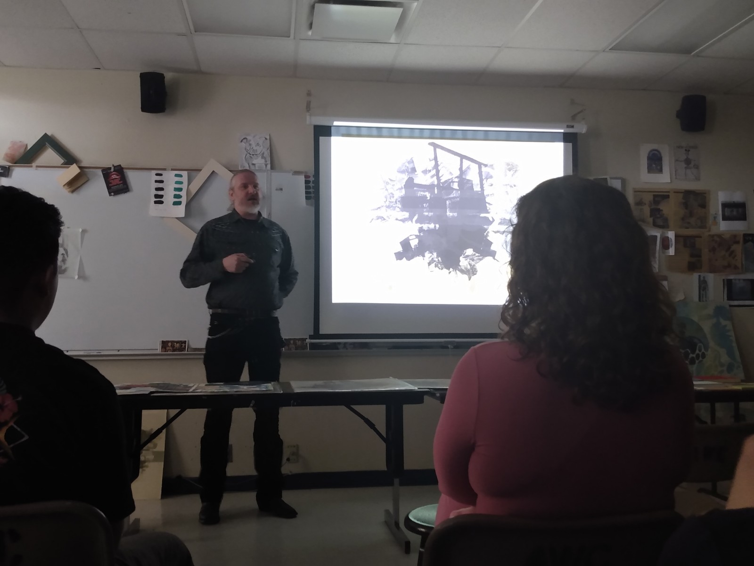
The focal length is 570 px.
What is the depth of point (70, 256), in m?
3.248
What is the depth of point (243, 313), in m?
2.846
